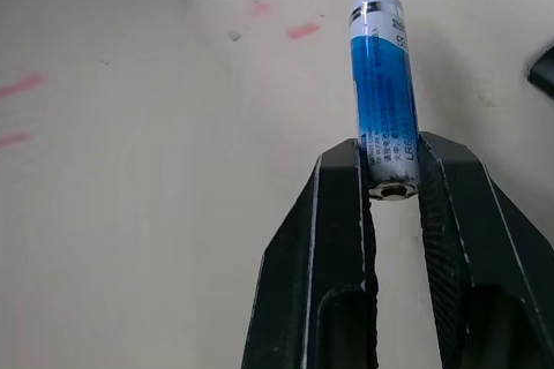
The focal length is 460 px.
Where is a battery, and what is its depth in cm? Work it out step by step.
Location: (381, 67)
Edges: (356, 98), (412, 94)
Span in pixels = √((412 - 356)² + (98 - 94)²) = 56 px
True span ≈ 1.3 cm
Depth = focal length · true span / span in pixels = 460 · 1.3 / 56 = 10.7 cm
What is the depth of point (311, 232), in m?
0.067
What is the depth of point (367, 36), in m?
0.108
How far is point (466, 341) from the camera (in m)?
0.061
